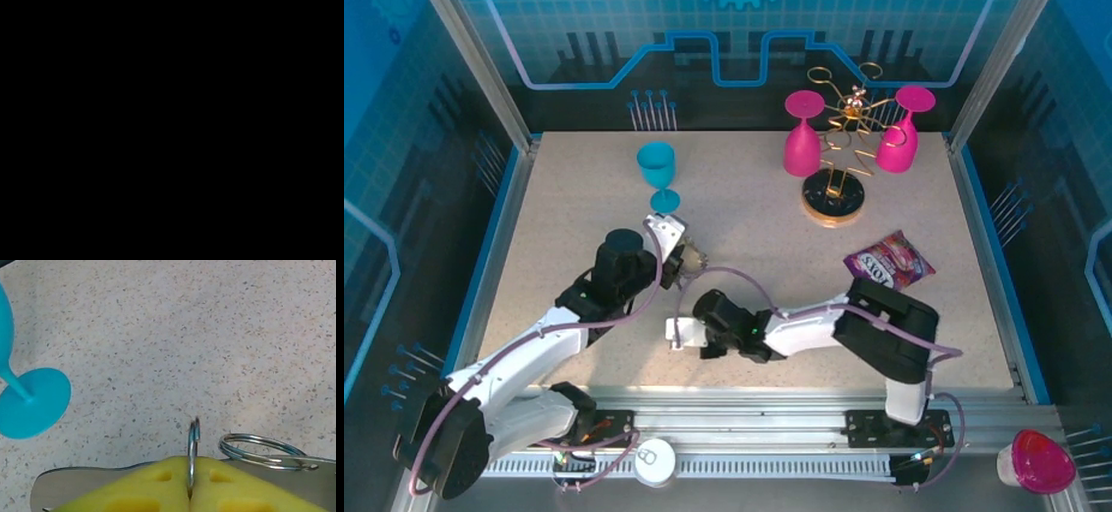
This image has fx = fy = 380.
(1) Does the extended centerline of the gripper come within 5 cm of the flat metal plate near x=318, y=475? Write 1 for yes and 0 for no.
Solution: 1
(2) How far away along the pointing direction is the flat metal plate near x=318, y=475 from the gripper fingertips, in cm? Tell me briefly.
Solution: Around 0.8 cm to go.
